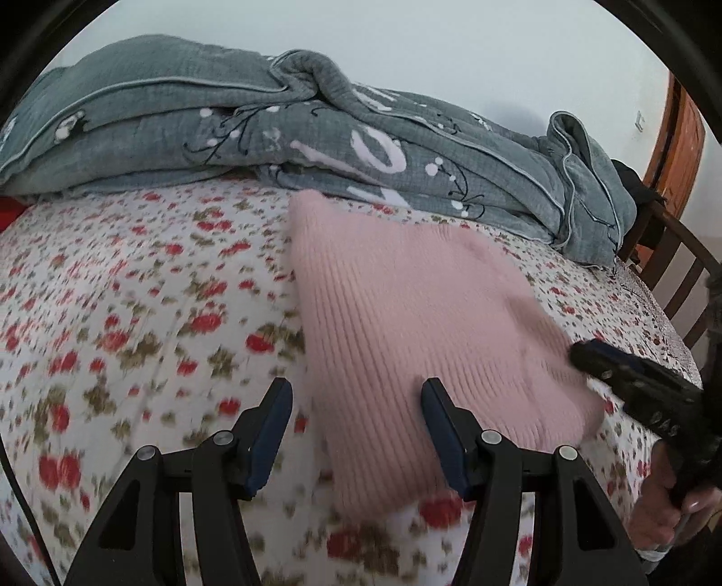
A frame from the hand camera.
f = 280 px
Question: Find the pink sweater. Give the pixel, then the depth in millimetres.
Answer: (419, 325), 154 millimetres

Question: Distance of the spot at pixel (367, 447) from the lens in millimetres?
Answer: about 103 millimetres

Question: Point to the flowered bedsheet.
Answer: (135, 316)

Question: Where in the image can you see the grey quilt?
Answer: (270, 131)

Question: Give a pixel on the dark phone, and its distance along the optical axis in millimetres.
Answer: No dark phone in view, so I can't say.

